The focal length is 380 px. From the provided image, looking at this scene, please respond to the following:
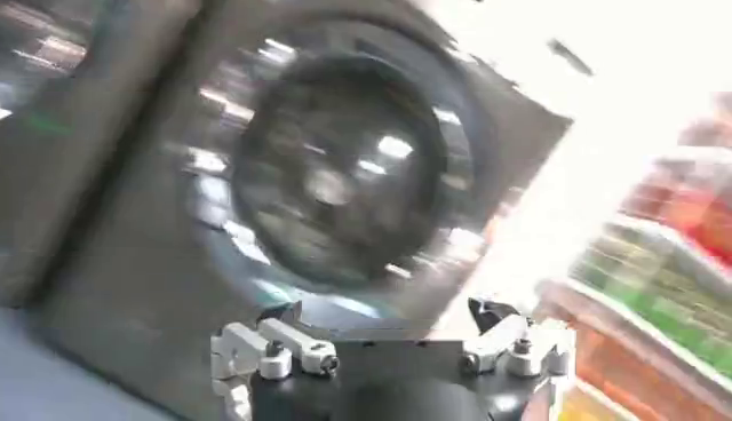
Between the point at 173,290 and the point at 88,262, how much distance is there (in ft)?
0.62

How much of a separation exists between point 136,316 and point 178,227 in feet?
0.68

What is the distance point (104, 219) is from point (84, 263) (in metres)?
0.11

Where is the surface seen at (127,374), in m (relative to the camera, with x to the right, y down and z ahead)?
(-0.510, 0.328, 0.786)

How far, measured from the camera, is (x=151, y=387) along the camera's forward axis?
785 millimetres

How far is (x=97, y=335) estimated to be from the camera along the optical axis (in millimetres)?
789

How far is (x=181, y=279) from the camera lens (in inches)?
31.14

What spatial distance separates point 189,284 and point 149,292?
0.282ft

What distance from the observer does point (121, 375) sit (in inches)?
30.94

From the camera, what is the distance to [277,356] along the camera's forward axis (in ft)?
0.46

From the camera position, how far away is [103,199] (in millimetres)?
783

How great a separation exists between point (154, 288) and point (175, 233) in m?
0.12

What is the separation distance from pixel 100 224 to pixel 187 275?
21.0 centimetres

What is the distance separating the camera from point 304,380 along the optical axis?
0.13 metres

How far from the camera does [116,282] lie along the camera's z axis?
2.593 ft

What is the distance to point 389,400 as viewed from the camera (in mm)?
122

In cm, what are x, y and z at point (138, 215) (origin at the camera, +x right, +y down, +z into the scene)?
(-48.8, -0.5, 79.2)

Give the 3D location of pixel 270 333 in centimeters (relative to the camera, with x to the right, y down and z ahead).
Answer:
(-4.0, 4.6, 15.1)
